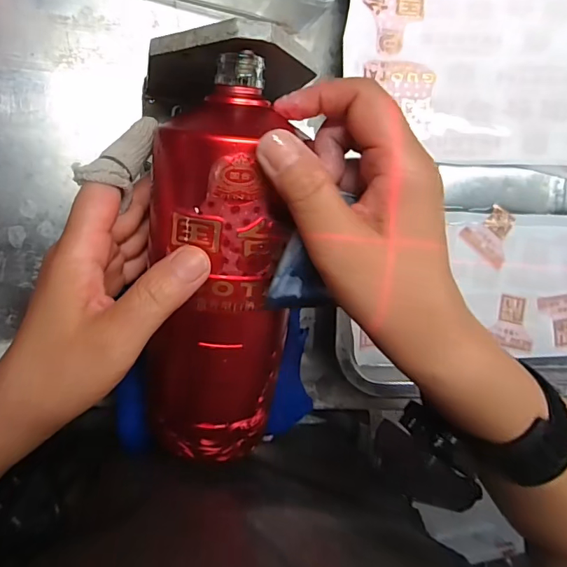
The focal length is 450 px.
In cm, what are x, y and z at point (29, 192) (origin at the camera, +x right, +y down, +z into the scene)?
(-18.4, -6.6, 29.2)

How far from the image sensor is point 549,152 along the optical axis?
0.420 m

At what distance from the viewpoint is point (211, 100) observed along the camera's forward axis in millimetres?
216

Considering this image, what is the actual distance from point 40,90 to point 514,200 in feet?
1.296

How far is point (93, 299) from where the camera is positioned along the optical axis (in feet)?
0.668

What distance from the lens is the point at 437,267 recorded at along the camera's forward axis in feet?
0.683

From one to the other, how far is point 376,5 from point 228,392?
30.0 cm

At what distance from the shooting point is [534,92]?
403mm

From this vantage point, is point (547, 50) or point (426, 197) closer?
point (426, 197)

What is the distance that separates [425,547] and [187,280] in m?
0.197

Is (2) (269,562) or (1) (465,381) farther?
(1) (465,381)

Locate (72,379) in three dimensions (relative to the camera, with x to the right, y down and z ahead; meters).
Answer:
(-0.094, 0.040, 0.194)

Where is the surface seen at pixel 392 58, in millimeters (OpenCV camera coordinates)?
(83, -180, 351)

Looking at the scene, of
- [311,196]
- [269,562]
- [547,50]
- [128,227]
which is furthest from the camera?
[547,50]

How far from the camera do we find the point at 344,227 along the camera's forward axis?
7.64 inches

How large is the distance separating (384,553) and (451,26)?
36.4 cm

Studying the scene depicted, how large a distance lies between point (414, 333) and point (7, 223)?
0.267m

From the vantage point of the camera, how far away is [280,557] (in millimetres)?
220

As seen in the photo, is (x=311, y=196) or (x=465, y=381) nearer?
(x=311, y=196)

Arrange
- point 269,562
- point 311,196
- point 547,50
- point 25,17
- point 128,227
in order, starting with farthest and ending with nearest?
point 547,50, point 25,17, point 128,227, point 269,562, point 311,196

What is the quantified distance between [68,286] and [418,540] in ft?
0.760

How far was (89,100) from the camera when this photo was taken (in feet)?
0.971

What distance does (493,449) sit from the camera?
0.274 meters
